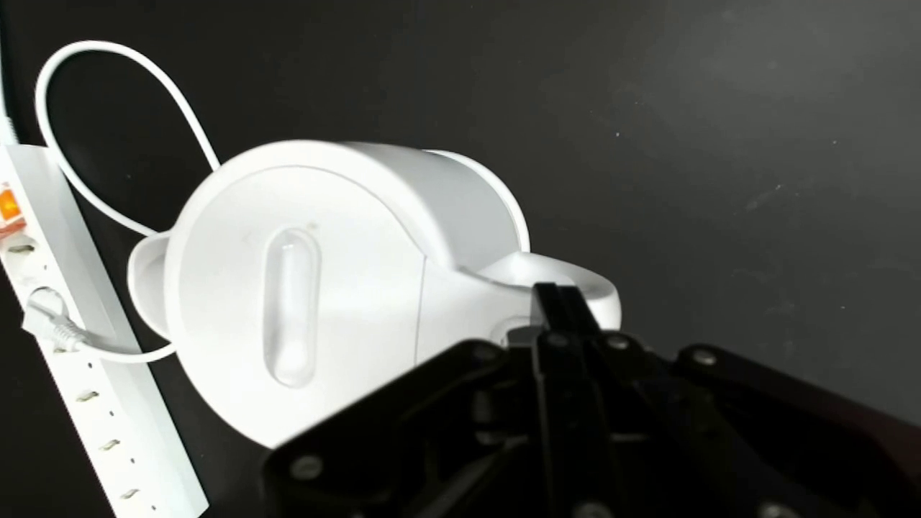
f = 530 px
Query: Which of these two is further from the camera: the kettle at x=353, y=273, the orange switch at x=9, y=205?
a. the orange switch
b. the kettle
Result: a
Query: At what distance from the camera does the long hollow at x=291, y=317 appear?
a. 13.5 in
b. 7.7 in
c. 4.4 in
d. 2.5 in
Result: b
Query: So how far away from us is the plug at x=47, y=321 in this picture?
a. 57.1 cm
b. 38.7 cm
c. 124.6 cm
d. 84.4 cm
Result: b
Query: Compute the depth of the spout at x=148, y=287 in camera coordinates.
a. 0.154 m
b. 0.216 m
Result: b
